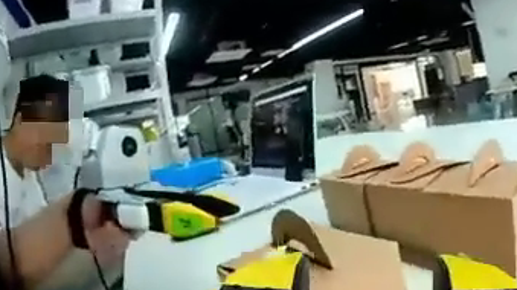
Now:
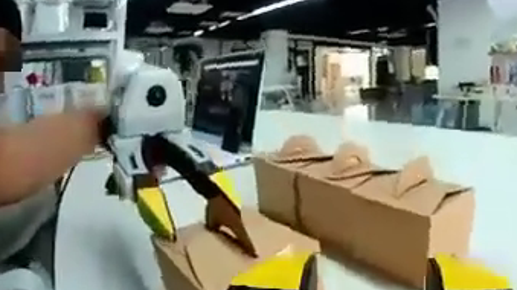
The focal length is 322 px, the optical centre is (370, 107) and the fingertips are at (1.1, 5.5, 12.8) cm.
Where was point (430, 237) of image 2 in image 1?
[514, 219]
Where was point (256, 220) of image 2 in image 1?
[332, 237]
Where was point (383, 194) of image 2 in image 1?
[457, 186]
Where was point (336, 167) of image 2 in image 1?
[403, 169]
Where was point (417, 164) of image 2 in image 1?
[487, 148]
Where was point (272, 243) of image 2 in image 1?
[348, 255]
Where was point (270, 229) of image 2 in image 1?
[346, 242]
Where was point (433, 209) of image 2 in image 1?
[513, 191]
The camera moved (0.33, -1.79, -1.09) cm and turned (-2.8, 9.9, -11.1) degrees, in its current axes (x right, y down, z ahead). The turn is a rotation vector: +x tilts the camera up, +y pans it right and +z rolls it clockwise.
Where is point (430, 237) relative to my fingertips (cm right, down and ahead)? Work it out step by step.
Same point in image 1: (514, 219)
Lens distortion: too large to triangulate
Depth by eye ≈ 25.7 cm
Right of the camera ≈ 5.2 cm
Down from the camera ≈ 11.1 cm
Offset = (right, down, depth) - fingertips = (5.2, 11.1, 25.7) - (1.1, 5.5, 12.8) = (4.1, 5.6, 12.9) cm
Between the fingers? no
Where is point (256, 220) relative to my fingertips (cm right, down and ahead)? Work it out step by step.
Same point in image 1: (332, 237)
Lens distortion: too large to triangulate
Depth by eye ≈ 23.7 cm
Right of the camera ≈ -9.2 cm
Down from the camera ≈ 9.1 cm
Offset = (right, down, depth) - fingertips = (-9.2, 9.1, 23.7) - (1.1, 5.5, 12.8) = (-10.3, 3.6, 10.9) cm
Between the fingers? no
